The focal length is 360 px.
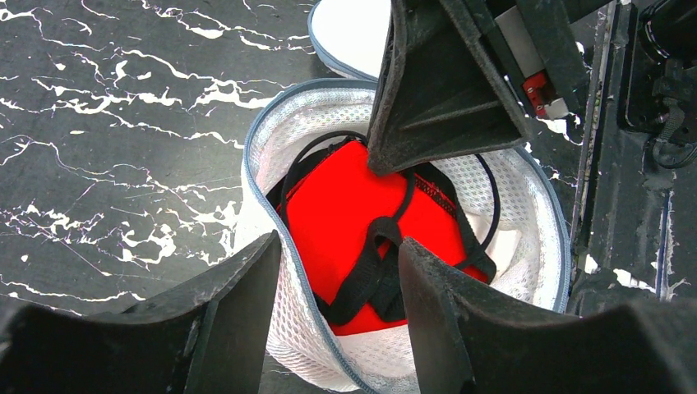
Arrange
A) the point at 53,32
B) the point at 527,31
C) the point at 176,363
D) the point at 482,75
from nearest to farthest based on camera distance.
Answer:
the point at 176,363, the point at 527,31, the point at 482,75, the point at 53,32

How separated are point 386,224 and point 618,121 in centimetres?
25.9

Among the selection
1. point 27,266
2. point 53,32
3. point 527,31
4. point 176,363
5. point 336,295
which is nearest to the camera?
point 176,363

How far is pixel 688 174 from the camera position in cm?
30.6

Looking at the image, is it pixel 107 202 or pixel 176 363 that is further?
pixel 107 202

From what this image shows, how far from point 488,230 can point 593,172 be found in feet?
0.54

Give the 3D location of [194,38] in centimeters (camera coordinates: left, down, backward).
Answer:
(12.5, -13.8, -29.8)

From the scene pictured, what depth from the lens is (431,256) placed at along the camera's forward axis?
11.6 cm

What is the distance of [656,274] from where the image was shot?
0.29m

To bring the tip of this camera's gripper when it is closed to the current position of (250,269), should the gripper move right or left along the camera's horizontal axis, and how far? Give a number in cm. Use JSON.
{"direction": "left", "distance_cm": 2.5}

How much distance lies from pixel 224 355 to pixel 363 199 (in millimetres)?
139

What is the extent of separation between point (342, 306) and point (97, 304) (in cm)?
19.2

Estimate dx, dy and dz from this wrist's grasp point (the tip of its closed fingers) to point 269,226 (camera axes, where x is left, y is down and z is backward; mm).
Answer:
(29, -8, 0)

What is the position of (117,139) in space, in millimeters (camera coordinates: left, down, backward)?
(178, -48, -280)

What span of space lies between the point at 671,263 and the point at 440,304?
328 mm

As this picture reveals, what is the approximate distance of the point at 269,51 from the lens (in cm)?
30.1

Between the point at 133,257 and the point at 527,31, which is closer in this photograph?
the point at 527,31

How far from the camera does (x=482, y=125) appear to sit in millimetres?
148

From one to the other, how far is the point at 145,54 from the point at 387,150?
24.2 centimetres

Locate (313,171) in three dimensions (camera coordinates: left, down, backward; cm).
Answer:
(1.7, -1.7, -20.7)

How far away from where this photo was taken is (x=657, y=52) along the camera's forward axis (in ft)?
1.04

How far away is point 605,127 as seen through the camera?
312 millimetres

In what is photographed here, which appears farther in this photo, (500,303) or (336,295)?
(336,295)

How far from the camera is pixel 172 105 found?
0.29m

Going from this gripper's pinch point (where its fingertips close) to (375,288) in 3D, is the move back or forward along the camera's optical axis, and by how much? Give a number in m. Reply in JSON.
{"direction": "forward", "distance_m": 0.048}

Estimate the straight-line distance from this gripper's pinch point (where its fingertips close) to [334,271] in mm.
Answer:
55

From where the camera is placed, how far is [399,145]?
17.0 centimetres
